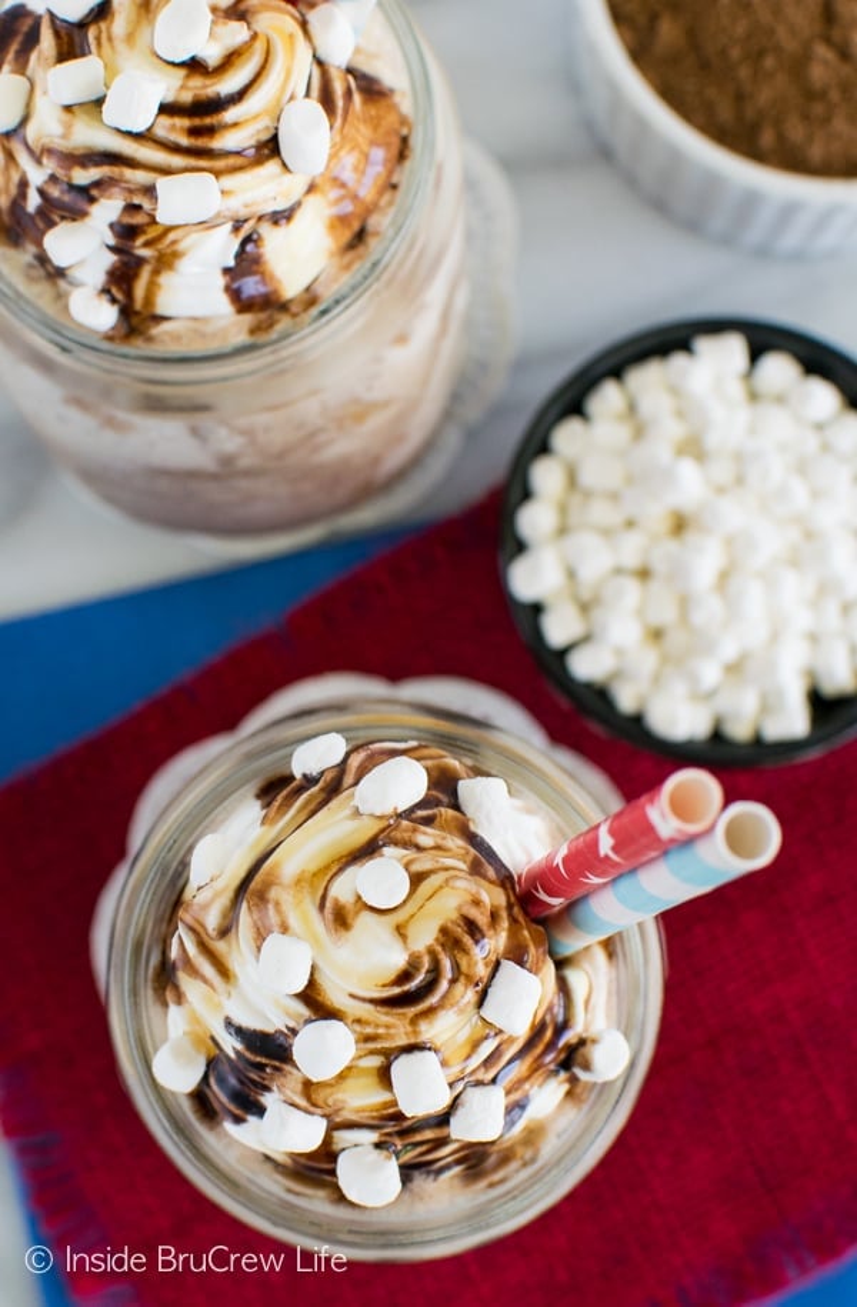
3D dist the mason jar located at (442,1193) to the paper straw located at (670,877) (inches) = 4
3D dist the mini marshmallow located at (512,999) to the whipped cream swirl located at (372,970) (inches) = 1
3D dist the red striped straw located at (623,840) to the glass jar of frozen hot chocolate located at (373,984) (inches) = 2
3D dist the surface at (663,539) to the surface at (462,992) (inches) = 5
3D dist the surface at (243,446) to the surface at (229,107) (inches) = 3
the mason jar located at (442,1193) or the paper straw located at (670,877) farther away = mason jar
